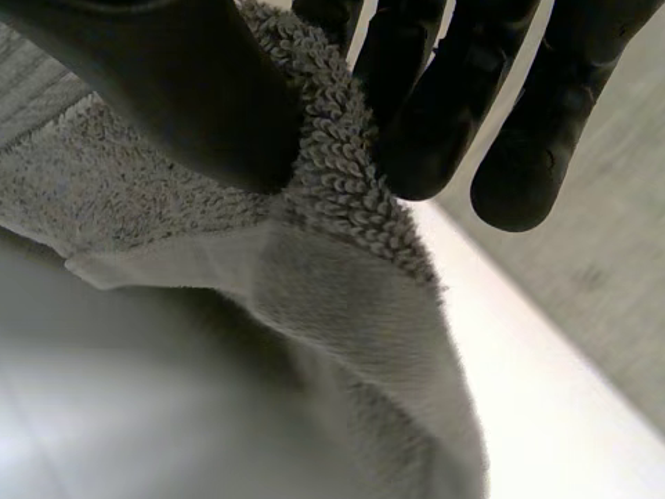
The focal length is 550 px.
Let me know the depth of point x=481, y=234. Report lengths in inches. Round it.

26 in

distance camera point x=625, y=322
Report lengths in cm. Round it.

59 cm

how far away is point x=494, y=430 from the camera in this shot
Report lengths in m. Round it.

0.42 m

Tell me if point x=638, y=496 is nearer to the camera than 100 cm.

yes

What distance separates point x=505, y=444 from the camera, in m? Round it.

0.41 m

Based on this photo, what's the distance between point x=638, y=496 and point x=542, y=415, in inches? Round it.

4 in

